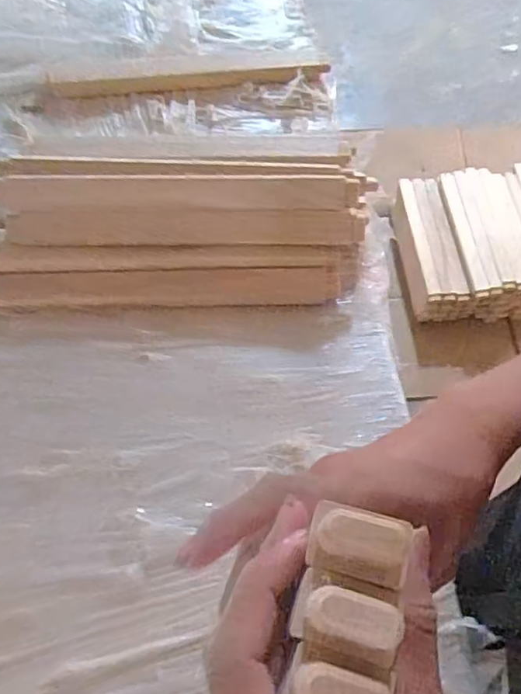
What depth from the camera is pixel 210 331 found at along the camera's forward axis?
54.6cm

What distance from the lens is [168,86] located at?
68.4 cm

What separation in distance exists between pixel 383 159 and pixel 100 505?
1.231 m

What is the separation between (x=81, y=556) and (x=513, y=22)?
6.859ft

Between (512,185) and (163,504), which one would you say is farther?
(512,185)

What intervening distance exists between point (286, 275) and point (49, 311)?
8.71 inches

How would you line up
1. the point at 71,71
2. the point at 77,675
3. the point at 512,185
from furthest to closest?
the point at 512,185 → the point at 71,71 → the point at 77,675

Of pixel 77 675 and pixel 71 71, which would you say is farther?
pixel 71 71

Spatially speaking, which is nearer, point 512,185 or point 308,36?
point 308,36

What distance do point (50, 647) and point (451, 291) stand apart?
1.045m

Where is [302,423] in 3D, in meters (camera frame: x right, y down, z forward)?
(0.037, 0.068, 0.513)

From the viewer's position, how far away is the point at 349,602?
0.149 meters

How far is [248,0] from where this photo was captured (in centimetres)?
75.6

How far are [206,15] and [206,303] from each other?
0.405 metres

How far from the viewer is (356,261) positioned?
0.591 m

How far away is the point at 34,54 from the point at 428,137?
1.034m

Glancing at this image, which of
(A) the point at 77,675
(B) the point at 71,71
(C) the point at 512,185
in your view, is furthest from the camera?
(C) the point at 512,185

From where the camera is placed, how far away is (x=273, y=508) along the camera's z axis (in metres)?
0.214

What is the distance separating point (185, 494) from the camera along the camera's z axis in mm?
483

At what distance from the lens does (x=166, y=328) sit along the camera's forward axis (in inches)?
21.34

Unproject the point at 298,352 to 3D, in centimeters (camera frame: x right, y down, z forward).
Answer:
(3.6, 0.6, 54.5)

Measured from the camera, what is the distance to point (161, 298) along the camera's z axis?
55.0 cm

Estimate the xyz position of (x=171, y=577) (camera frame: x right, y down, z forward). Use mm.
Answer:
(-70, 182, 453)
